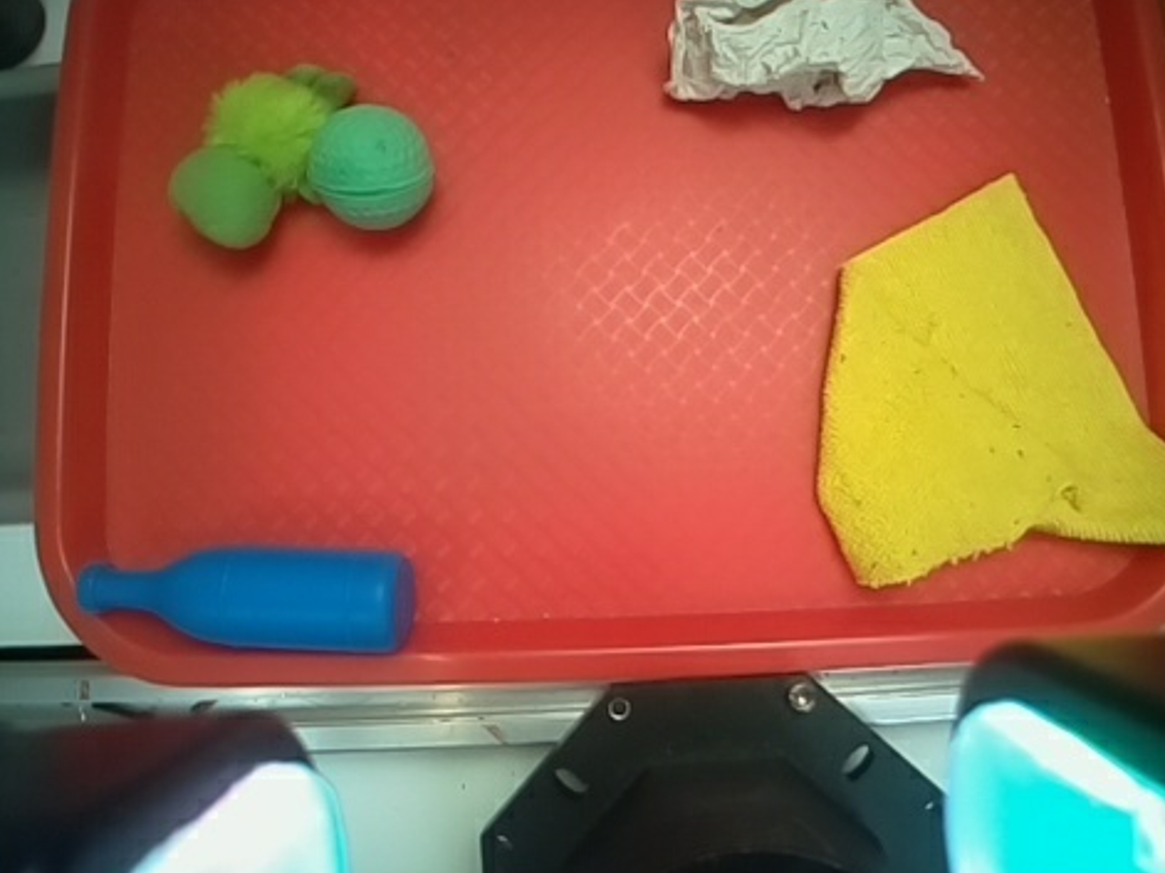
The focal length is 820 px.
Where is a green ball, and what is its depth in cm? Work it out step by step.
Pixel: (372, 164)
Endpoints: (315, 148), (432, 187)
Size in the image = sqrt((432 - 315)^2 + (187 - 148)^2) = 123 px
True size: about 3.9 cm
Depth = focal length * true size / size in the image = 820 * 3.9 / 123 = 26.0 cm
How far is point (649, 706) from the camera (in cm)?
25.7
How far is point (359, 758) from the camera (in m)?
0.274
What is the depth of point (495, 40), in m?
0.295
